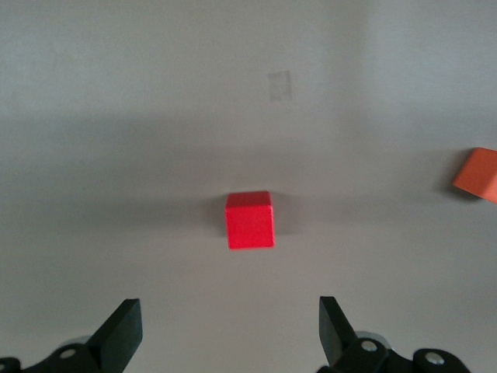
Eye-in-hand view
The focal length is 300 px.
the red block at pixel [249, 209] relative to the jaws, all three axes please
1) right 9 millimeters; down 29 millimeters; forward 150 millimeters
2) right 9 millimeters; up 29 millimeters; forward 150 millimeters
-> 2)
